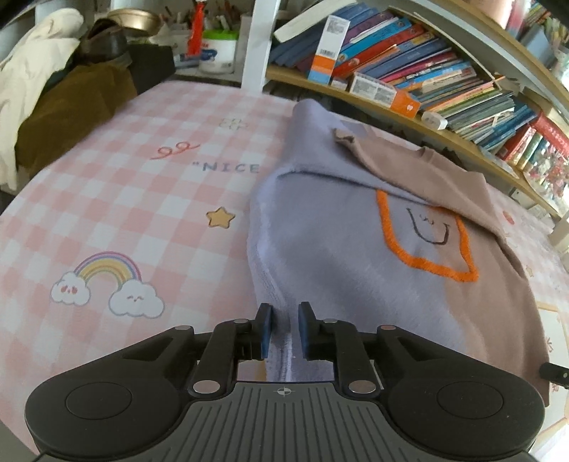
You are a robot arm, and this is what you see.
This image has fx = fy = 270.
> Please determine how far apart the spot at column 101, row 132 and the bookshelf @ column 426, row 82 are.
61.3 cm
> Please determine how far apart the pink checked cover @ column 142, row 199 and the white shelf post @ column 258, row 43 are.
35.8 cm
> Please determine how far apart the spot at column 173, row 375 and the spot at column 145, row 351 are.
1.6 cm
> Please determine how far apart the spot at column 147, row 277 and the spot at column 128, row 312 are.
3.2 cm
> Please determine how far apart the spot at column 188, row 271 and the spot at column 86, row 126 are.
28.3 cm
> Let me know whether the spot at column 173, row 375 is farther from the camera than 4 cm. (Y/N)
Y
